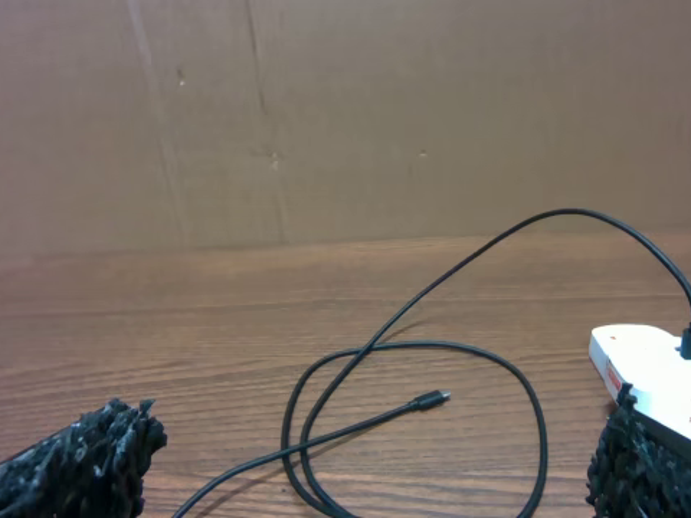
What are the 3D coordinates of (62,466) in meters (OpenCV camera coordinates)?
(-0.042, 0.031, 0.073)

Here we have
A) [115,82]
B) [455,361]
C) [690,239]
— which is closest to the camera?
[455,361]

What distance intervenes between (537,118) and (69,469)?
0.591 m

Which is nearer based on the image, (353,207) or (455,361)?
(455,361)

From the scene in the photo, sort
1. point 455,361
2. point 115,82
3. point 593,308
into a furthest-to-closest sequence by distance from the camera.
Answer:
point 115,82
point 593,308
point 455,361

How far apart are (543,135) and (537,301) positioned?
0.745 feet

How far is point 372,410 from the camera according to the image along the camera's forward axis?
35.2 cm

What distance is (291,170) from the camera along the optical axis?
620 mm

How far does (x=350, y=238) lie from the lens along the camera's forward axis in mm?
650

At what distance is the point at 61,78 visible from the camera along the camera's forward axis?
606 mm

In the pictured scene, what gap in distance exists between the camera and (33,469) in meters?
0.070

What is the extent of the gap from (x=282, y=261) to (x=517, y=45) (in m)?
0.384

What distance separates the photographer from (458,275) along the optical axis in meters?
0.524

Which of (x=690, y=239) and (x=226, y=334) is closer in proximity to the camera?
(x=226, y=334)

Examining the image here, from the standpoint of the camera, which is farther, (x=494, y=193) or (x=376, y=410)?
(x=494, y=193)

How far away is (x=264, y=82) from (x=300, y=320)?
29.9cm

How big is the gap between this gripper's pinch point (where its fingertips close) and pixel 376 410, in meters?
0.270

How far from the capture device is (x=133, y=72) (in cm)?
59.2

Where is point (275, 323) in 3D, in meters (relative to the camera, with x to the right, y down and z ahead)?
(-0.069, 0.065, 0.480)

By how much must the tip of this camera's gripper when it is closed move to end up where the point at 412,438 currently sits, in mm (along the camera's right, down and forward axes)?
(41, 91, 230)

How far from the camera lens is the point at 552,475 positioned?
0.283m

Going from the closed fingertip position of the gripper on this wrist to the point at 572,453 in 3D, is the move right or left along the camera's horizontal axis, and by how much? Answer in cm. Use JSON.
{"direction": "right", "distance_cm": 14.2}

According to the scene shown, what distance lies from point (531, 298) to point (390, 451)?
236mm

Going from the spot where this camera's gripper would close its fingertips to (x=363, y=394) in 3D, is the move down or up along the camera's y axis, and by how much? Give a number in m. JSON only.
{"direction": "down", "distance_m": 0.073}

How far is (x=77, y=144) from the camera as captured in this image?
0.640 metres

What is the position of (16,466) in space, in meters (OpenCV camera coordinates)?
(-0.047, 0.030, 0.070)

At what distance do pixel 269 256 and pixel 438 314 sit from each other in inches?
10.41
